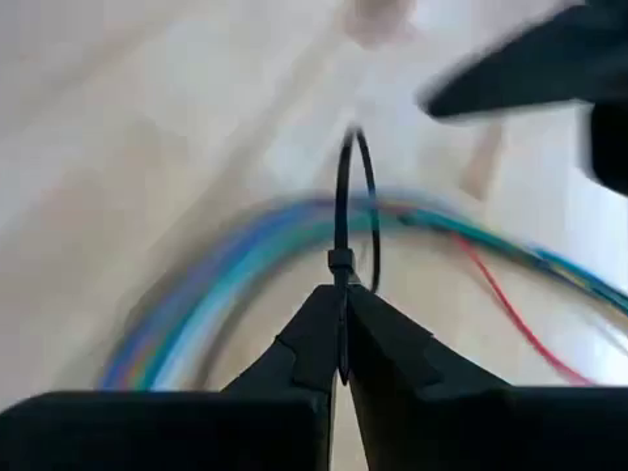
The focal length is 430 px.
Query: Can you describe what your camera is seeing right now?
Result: A black gripper holds a looped black zip tie above a blurry bundle of colored wires on a light wood-look surface, with another dark, blurry object at the upper right.
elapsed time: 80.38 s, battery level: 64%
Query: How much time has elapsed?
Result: The elapsed time is 80.38 s.
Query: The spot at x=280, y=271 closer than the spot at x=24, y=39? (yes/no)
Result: yes
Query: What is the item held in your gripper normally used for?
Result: Fastening or bundling things together
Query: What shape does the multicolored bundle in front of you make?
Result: It bends in a curved arch.
